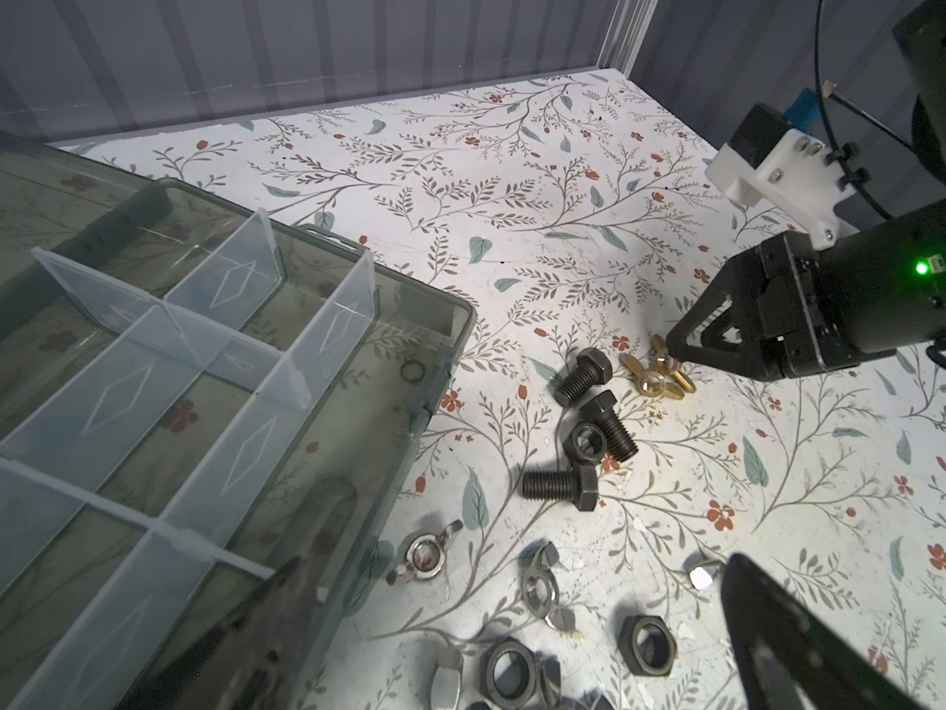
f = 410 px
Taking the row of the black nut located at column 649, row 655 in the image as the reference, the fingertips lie above it.
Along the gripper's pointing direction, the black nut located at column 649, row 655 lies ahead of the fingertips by 0.052 m.
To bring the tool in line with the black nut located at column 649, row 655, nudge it right.
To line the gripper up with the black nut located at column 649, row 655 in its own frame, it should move 0.065 m right and 0.130 m down.
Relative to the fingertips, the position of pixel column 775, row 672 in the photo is lower.
